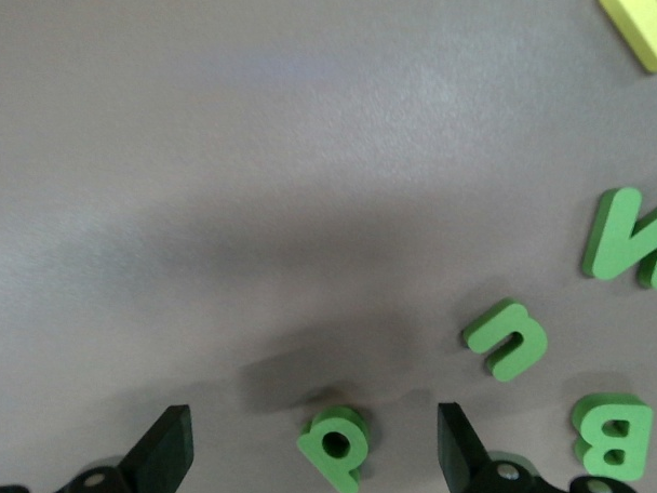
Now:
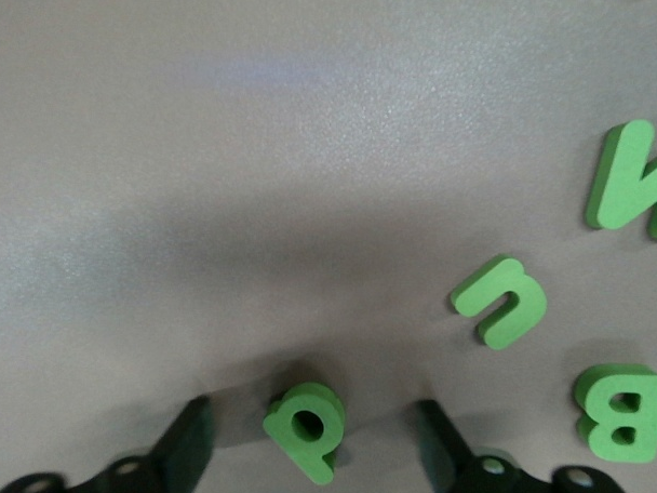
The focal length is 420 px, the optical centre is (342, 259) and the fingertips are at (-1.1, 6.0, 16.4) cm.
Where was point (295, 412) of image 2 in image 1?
[326, 433]
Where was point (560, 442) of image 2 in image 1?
[558, 461]
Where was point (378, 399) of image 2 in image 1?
[398, 420]
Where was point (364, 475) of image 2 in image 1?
[386, 487]
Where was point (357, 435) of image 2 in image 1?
[379, 451]
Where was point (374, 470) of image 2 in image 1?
[394, 483]
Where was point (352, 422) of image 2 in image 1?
[375, 440]
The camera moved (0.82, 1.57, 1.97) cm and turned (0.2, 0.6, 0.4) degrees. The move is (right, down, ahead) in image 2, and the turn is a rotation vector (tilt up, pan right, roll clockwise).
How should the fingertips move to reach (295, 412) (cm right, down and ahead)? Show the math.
Match in image 1: (326, 433)
Lens distortion: small
Corrected for the turn = (326, 433) rotated by (-0.2, -0.6, -0.4) degrees = (323, 435)
Shift in x = 323 - 295 = 28 px
Pixels from centre = 323 - 342 = -19 px
Depth = (focal length * move right - pixels from centre * move ahead) / shift = (420 * 0.82 - (-19) * 1.97) / 28 = (344.4 - (-37.43)) / 28 = 381.83 / 28 = 13.6 cm
Right of the camera = (x - centre x) * depth / focal length = (295 - 342) * 13.6 / 420 = -1.5 cm
Down from the camera = (y - centre y) * depth / focal length = (412 - 259) * 13.6 / 420 = 5.0 cm
From the fingertips = (right, down, depth) - fingertips = (-1.5, 5.0, 13.6) - (-1.1, 6.0, 16.4) = (-0.4, -1.0, -2.8) cm
Is that point where the fingertips would close? maybe
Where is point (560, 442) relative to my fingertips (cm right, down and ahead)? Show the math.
Match in image 1: (558, 461)
Lens distortion: small
Corrected for the turn = (558, 461) rotated by (-0.2, -0.6, -0.4) degrees = (554, 460)
Shift in y = 460 - 442 = 18 px
Pixels from centre = 460 - 259 = 201 px
Depth = (focal length * move down - pixels from centre * move ahead) / shift = (420 * 1.57 - 201 * 1.97) / 18 = (659.4 - 395.97) / 18 = 263.43 / 18 = 14.6 cm
Right of the camera: about 7.7 cm
Down from the camera: about 6.5 cm
From the fingertips = (right, down, depth) - fingertips = (7.7, 6.5, 14.6) - (-1.1, 6.0, 16.4) = (8.8, 0.5, -1.8) cm
Is that point where the fingertips would close? no
